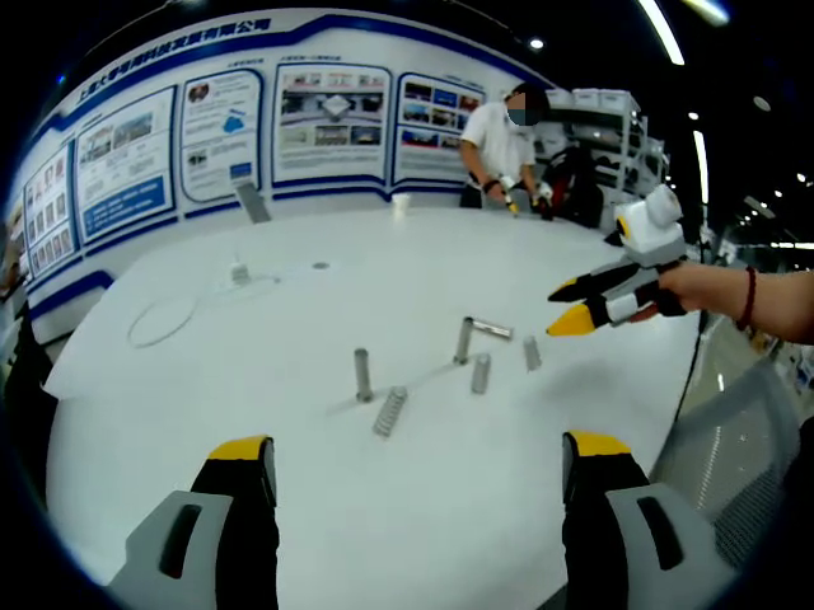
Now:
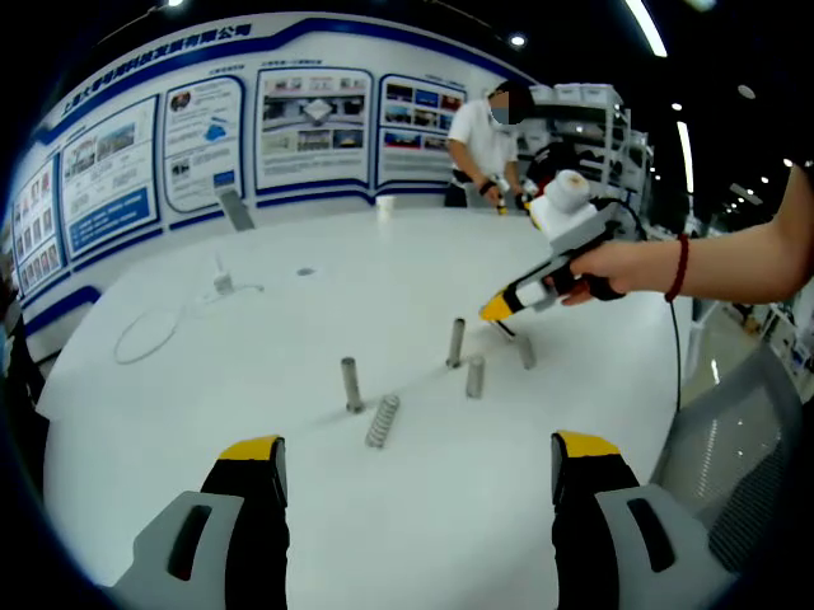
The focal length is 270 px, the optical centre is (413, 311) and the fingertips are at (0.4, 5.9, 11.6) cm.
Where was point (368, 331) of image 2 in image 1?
[380, 324]
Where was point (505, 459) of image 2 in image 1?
[507, 454]
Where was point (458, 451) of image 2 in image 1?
[461, 444]
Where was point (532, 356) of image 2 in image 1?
[537, 357]
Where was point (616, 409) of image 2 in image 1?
[617, 412]
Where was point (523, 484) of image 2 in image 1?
[525, 480]
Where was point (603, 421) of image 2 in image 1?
[604, 421]
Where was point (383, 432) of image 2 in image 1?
[391, 422]
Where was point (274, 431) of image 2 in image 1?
[271, 426]
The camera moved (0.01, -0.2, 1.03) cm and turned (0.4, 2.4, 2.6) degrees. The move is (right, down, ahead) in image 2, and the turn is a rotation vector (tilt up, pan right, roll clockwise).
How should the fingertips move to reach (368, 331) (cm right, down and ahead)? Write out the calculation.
Same point in image 1: (380, 324)
Lens distortion: small
Corrected for the turn = (380, 324) rotated by (-0.4, -2.4, -2.6) degrees = (369, 328)
Disparity in y = 328 − 331 = -3 px, too small to triangulate
Depth ≈ 34.5 cm
Right of the camera ≈ -5.9 cm
Down from the camera ≈ 2.5 cm
Offset = (right, down, depth) − fingertips = (-5.9, 2.5, 34.5) − (0.4, 5.9, 11.6) = (-6.3, -3.4, 22.9) cm
If I closed now, would that point be between the fingertips? no
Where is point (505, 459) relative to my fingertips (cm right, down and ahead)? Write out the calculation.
Same point in image 1: (507, 454)
Lens distortion: too large to triangulate
Depth ≈ 19.1 cm
Right of the camera ≈ 7.6 cm
Down from the camera ≈ 12.3 cm
Offset = (right, down, depth) − fingertips = (7.6, 12.3, 19.1) − (0.4, 5.9, 11.6) = (7.2, 6.4, 7.5) cm
If I closed now, would that point be between the fingertips? no
